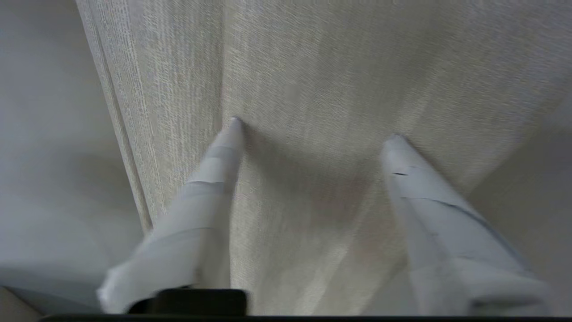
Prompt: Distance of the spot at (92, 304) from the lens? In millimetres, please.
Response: 847

